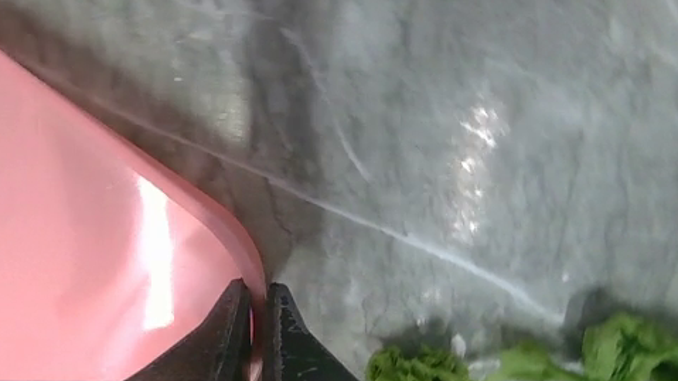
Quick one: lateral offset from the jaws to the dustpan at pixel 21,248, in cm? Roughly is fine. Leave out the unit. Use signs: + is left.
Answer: 7
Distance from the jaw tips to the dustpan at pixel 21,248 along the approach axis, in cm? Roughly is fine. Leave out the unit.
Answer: 2
